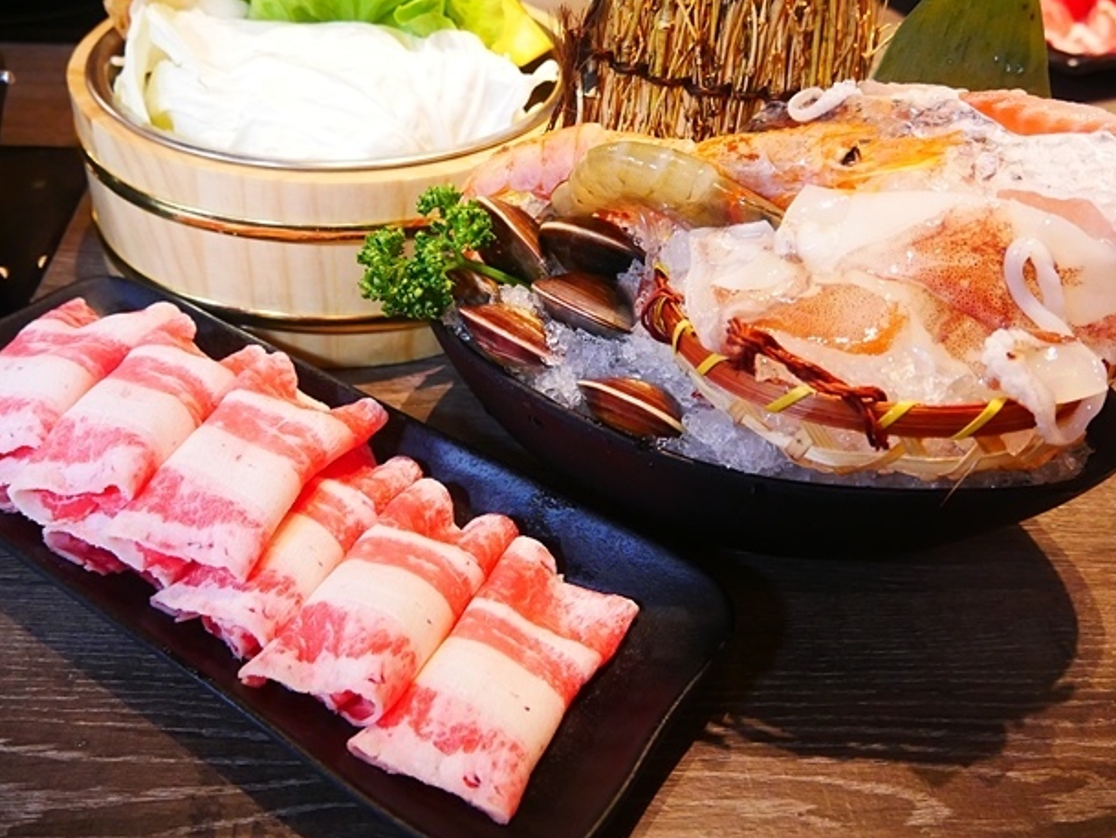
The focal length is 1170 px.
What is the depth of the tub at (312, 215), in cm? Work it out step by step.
Edges: (70, 57), (545, 126)
True size ≈ 24.5 cm
Apparent size = √((545 - 70)² + (126 - 57)²) = 480 px
Distance from the camera = focal length · true size / apparent size = 1170 · 24.5 / 480 = 59.7 cm
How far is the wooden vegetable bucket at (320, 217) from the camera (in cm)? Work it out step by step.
Edges: (72, 53), (544, 123)
True size ≈ 24.4 cm
Apparent size = √((544 - 72)² + (123 - 53)²) = 477 px
Distance from the camera = focal length · true size / apparent size = 1170 · 24.4 / 477 = 59.8 cm
